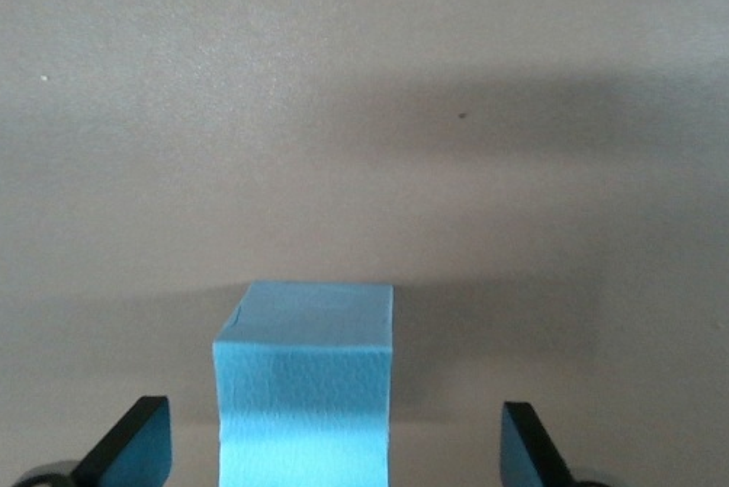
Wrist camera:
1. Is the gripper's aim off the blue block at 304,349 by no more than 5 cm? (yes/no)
Yes.
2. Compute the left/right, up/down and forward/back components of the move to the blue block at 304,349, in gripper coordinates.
1.1 cm left, then 2.1 cm up, then 1.3 cm forward.
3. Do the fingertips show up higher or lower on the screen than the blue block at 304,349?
Lower.
